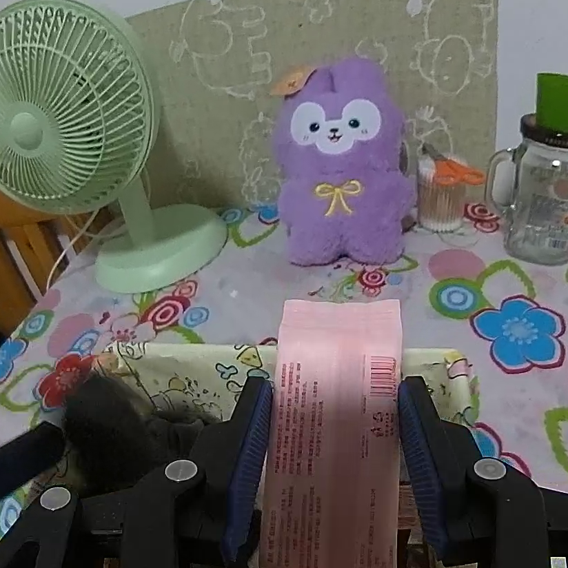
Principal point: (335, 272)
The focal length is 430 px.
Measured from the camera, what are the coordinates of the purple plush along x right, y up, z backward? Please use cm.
(1.2, 8.1, -39.8)
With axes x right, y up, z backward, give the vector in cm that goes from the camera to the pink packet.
(-0.1, -5.3, -11.0)
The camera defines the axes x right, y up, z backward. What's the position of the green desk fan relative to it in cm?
(-22.0, 13.6, -27.0)
